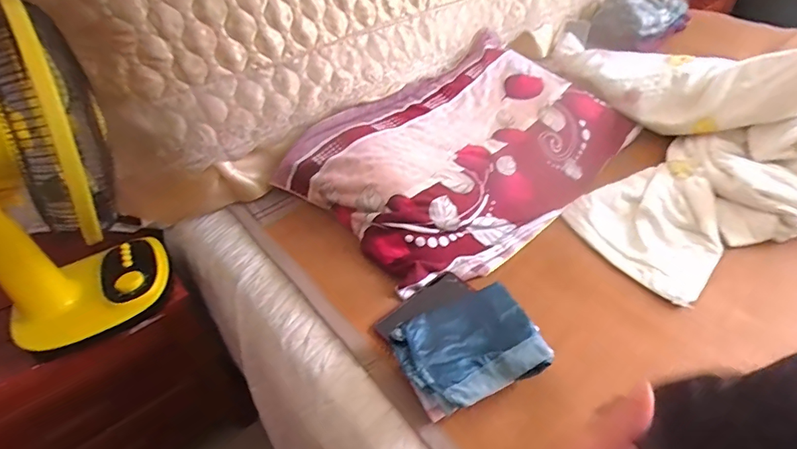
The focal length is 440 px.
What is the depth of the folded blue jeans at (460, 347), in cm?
59.6
